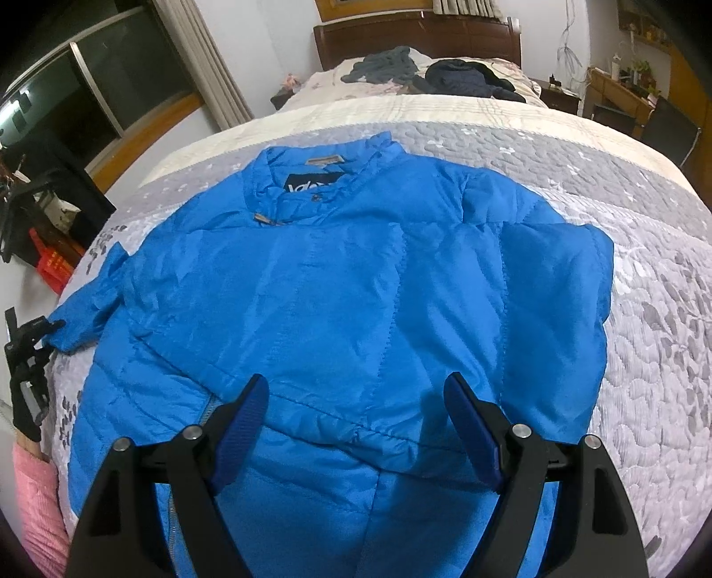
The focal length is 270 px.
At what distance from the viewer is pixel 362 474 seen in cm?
11.3

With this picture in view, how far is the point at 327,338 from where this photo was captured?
15.2 centimetres

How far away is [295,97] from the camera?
157.4 cm

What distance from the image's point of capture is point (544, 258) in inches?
5.10

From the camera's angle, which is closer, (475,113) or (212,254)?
(212,254)

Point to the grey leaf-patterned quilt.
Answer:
(658, 320)

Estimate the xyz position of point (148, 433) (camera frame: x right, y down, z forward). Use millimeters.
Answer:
(-158, 99, 145)

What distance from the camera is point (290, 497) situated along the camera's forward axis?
0.363ft

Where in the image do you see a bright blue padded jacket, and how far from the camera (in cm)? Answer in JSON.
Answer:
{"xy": [347, 276], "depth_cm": 17.2}

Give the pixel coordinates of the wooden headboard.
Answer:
(418, 40)

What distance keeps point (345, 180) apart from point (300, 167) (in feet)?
0.256

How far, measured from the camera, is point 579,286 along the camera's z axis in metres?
0.111

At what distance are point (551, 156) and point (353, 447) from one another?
0.361 meters

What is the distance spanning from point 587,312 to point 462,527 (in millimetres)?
122

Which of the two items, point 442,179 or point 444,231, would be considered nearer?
point 444,231

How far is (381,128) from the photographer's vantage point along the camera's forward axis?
0.318m

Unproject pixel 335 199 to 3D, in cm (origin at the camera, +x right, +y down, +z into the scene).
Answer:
(-1.9, -9.3, 23.2)

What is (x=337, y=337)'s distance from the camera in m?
0.151

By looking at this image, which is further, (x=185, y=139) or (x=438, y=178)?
(x=185, y=139)

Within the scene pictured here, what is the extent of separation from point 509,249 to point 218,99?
2.113 meters

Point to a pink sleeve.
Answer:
(35, 497)
